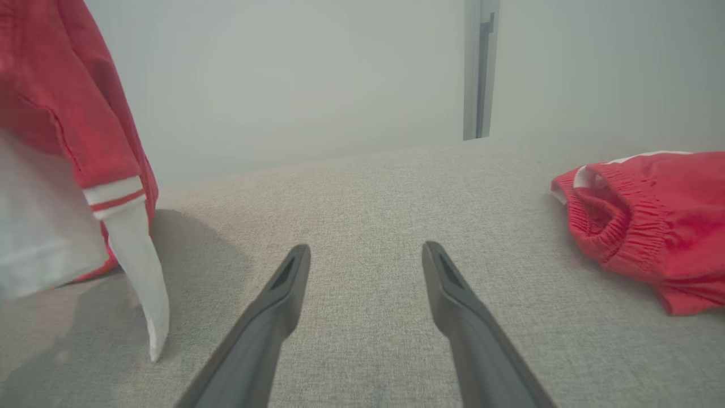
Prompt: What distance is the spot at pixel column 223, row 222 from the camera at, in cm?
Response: about 31.7 cm

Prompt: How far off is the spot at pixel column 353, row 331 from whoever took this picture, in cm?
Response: about 18.3 cm

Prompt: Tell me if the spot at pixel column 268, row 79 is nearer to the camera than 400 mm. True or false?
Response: false

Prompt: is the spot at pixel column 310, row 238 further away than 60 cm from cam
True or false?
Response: false

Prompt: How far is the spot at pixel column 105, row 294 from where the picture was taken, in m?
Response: about 0.253 m

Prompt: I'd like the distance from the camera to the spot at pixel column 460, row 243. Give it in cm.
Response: about 22.8 cm

